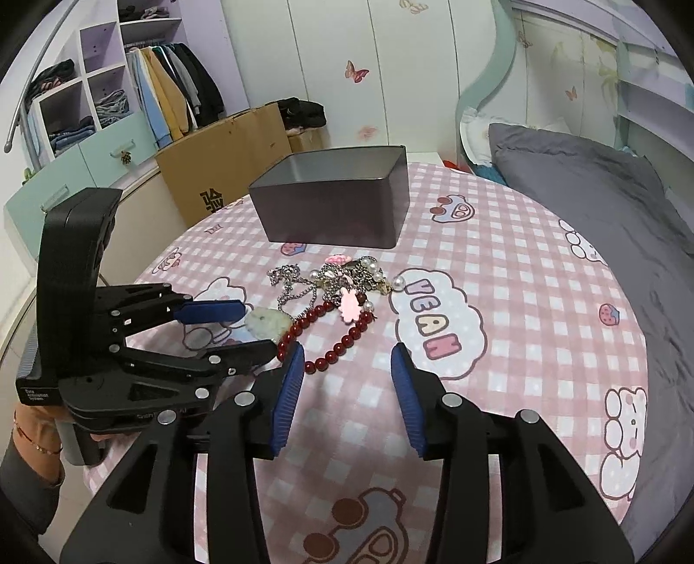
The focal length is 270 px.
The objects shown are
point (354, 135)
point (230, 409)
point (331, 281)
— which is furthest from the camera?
point (354, 135)

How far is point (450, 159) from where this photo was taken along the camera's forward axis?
1291 mm

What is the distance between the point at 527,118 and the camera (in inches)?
38.73

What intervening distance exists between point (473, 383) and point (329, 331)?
0.100 m

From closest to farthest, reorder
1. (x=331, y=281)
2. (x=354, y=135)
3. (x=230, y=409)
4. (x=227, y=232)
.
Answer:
(x=230, y=409)
(x=331, y=281)
(x=227, y=232)
(x=354, y=135)

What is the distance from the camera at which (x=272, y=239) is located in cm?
27.9

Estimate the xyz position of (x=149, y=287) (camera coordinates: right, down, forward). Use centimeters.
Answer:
(-15.8, 0.3, 17.4)

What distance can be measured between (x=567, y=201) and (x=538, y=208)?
589 mm

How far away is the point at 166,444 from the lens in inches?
2.00

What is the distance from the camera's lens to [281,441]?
72 mm

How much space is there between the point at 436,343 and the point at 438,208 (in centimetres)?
16.9

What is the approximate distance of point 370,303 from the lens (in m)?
0.191

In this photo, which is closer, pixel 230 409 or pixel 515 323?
pixel 230 409

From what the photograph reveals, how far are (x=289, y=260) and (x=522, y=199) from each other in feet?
0.917

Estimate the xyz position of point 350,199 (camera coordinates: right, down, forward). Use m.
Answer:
(0.004, -0.067, 0.211)

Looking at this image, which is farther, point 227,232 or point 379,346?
point 227,232

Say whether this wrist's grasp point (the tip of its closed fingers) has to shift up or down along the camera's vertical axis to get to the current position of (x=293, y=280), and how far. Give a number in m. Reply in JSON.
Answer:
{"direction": "up", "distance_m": 0.038}

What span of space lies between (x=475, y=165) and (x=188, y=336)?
3.959ft

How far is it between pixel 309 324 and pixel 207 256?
0.183 metres

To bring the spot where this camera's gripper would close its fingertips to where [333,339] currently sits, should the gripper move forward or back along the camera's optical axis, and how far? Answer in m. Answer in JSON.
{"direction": "forward", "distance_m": 0.047}

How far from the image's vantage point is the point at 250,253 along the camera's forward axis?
27.4 cm

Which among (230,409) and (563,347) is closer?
(230,409)

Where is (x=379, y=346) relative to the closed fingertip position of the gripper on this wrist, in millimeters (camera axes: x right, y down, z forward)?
(20, 3, 37)

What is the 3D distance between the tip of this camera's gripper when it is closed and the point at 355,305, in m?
0.057

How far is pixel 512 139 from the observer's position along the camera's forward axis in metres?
0.858

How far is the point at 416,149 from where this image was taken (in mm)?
1299

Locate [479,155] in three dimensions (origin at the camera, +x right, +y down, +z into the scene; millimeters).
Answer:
(596, -568, 992)
